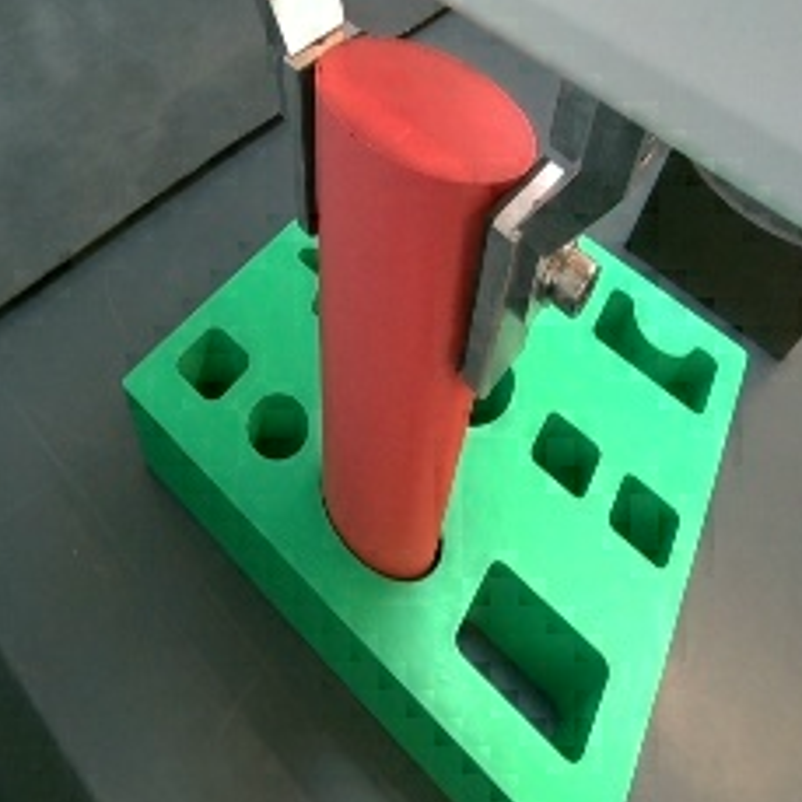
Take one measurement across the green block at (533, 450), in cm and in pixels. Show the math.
Real size ~ 24.2 cm
Endpoints: (315, 650), (685, 312)
Apparent size = sqrt((685 - 315)**2 + (650 - 312)**2) = 501 px
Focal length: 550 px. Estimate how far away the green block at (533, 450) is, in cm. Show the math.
Depth = focal length * real size / apparent size = 550 * 24.2 / 501 = 26.6 cm
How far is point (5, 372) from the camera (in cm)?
29.6
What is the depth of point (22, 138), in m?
0.314
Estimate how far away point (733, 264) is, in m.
0.366
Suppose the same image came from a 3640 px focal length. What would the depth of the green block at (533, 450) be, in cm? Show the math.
Depth = focal length * real size / apparent size = 3640 * 24.2 / 501 = 175.8 cm
